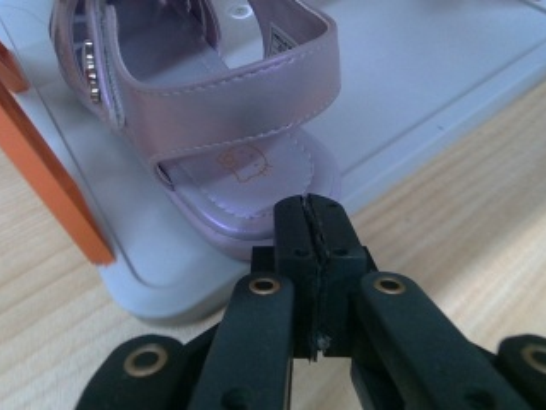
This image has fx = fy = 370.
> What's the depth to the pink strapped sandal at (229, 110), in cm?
9.6 centimetres
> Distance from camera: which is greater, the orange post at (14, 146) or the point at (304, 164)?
the point at (304, 164)
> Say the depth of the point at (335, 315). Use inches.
3.1 inches
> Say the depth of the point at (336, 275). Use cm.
7.6 centimetres
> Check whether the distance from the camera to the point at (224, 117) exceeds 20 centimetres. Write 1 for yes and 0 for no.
0
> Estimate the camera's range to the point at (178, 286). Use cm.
12.0 centimetres
